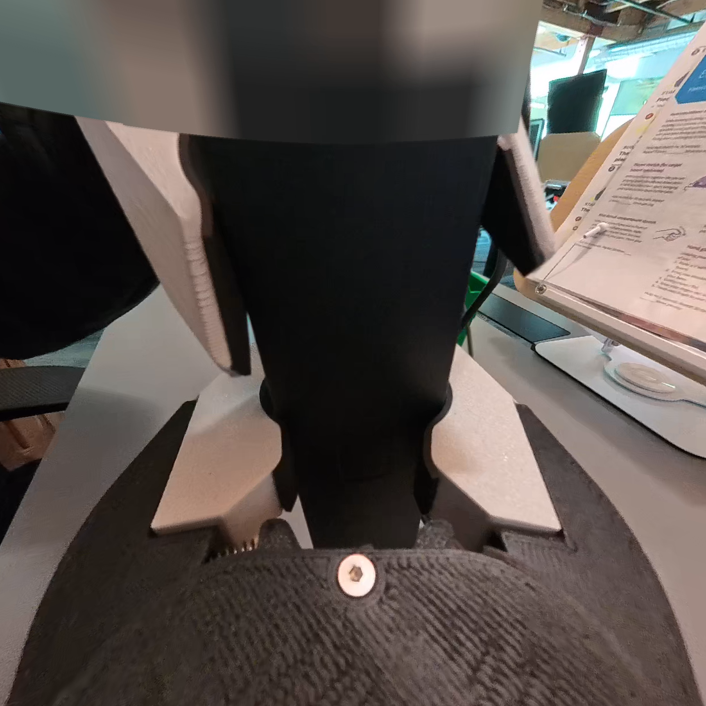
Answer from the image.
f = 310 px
Quick sanity check: pixel [237, 462] more than 10 centimetres out from the camera? Yes or no?
=> no
Relative to the camera, is the hub at [346, 305] farther off than the document stand at [638, 332]? Yes or no?
=> no
Pick the nearer of pixel [61, 191] and pixel [263, 640]. Use a full sentence.
=> Of pixel [61, 191] and pixel [263, 640], the one in front from the camera's view is pixel [263, 640].
I need the actual distance from the document stand at [638, 332] to the hub at [346, 305], not the on-screen one. Give it in centimeters. Use a full sentence.
=> The distance from the document stand at [638, 332] to the hub at [346, 305] is 35.6 centimetres.
please estimate depth for pixel [314, 211]
Give it in centimeters. Tell me briefly.
=> Pixel [314, 211] lies at roughly 5.3 centimetres from the camera.
How far from pixel [497, 495] is pixel [629, 411]? Give it in centimeters. Tell me briefly.
=> The distance separating pixel [629, 411] and pixel [497, 495] is roughly 40.8 centimetres.
Tell me the distance from the camera to pixel [629, 411]. Give it in centimeters. Use a full sentence.
=> In this image, the depth of pixel [629, 411] is roughly 35.4 centimetres.
